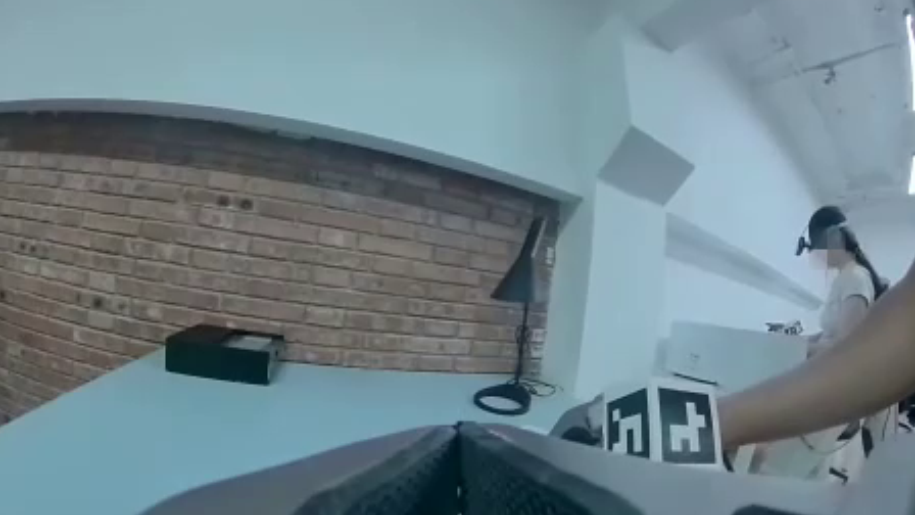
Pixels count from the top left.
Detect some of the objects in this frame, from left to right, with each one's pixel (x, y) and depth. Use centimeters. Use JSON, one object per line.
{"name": "black box", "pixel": [215, 352], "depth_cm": 59.2}
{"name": "black desk lamp", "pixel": [519, 285], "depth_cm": 76.9}

